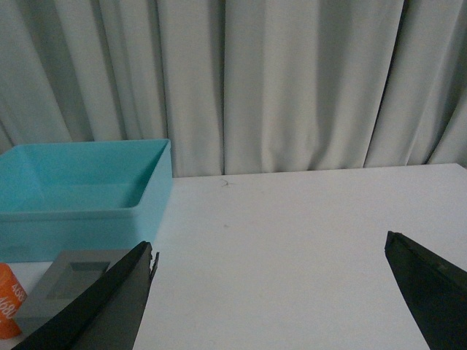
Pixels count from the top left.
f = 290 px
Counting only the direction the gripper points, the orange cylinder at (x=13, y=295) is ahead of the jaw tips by 147 millimeters.
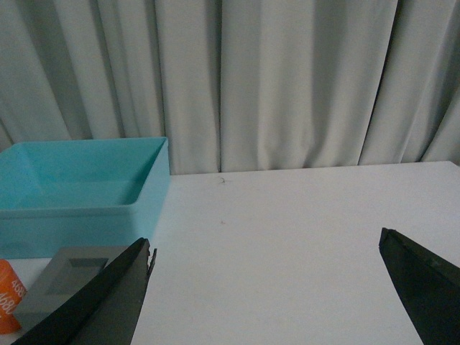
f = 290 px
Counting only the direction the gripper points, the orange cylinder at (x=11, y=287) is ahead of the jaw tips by 148 millimeters.
